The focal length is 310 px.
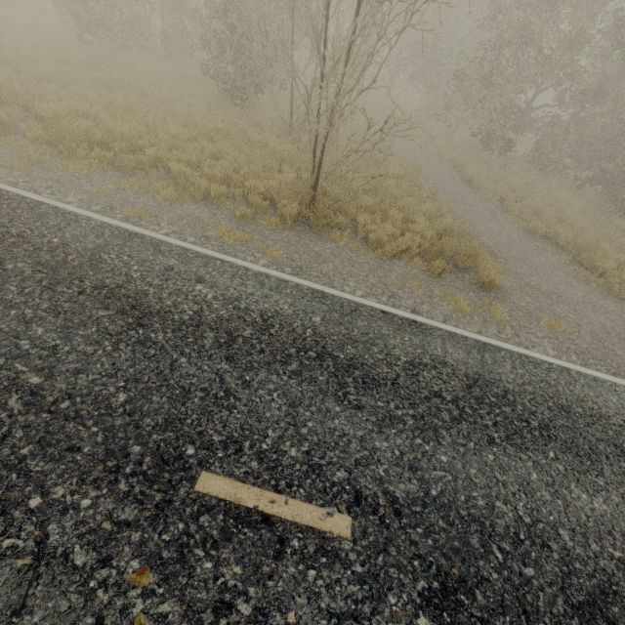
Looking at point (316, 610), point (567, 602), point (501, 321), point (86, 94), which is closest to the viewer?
point (316, 610)

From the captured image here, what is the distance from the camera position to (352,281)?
6383mm

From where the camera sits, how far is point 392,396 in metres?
4.19

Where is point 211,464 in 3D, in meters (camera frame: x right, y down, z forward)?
(-0.99, 1.49, 3.06)

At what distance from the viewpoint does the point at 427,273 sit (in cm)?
734

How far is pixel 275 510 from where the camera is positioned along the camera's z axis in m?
2.91

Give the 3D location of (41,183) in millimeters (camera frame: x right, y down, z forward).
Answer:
(-5505, -2628, 6348)

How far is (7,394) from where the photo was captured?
10.2 ft

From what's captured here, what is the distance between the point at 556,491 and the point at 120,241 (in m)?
7.19

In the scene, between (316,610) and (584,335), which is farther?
(584,335)

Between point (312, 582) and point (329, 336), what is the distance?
290cm

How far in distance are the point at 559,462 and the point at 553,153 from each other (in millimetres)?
20731

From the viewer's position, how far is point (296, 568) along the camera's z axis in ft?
8.66

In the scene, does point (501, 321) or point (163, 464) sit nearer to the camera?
point (163, 464)

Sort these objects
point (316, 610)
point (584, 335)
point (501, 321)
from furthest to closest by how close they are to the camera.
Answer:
point (584, 335) → point (501, 321) → point (316, 610)

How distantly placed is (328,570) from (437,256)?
6.71 meters

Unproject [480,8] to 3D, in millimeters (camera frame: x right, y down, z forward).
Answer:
(7564, -13659, 14031)

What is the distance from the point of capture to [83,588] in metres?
2.28

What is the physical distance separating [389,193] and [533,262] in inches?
201

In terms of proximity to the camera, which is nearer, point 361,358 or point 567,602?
point 567,602

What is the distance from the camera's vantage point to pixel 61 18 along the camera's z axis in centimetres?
1780

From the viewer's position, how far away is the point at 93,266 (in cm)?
470

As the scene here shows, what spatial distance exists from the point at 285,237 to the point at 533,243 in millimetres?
9318
